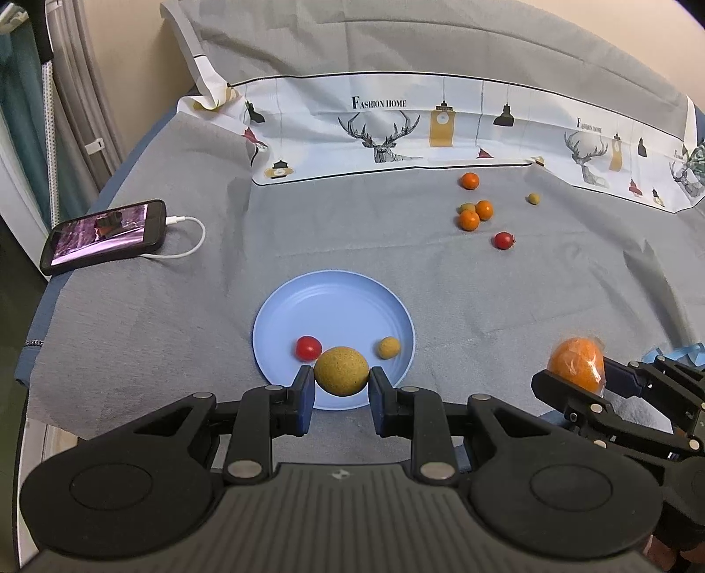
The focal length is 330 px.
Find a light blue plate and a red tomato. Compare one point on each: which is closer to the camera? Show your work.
Light blue plate: pixel (339, 307), depth ≈ 44.4 cm
Red tomato: pixel (309, 349), depth ≈ 38.3 cm
Comparison: 38.3 < 44.4
Closer: red tomato
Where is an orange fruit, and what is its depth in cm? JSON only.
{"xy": [576, 361], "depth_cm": 15.2}
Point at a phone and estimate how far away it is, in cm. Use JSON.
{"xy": [128, 231], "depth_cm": 29.4}
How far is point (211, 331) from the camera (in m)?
0.340
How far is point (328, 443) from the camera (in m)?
0.338
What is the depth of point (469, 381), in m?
0.391
